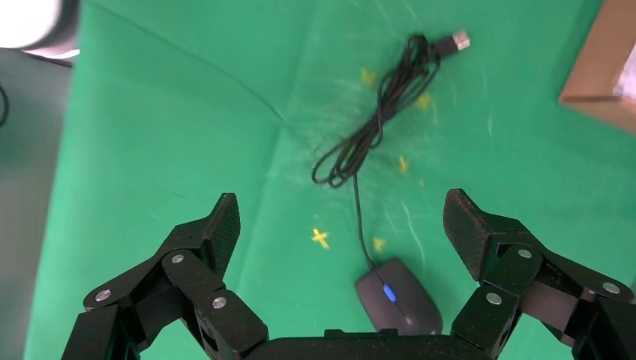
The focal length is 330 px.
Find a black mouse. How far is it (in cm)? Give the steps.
Location: (398, 304)
Edge pixels: (371, 320), (425, 290)
Span in pixels = sqrt((425 - 371)**2 + (320 - 290)**2) = 62 px
Real span ~ 5.9 cm
Distance from the camera = focal length * real span / span in pixels = 330 * 5.9 / 62 = 31.4 cm
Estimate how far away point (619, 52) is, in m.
0.269
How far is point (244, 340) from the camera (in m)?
0.071
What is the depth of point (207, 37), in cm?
25.1
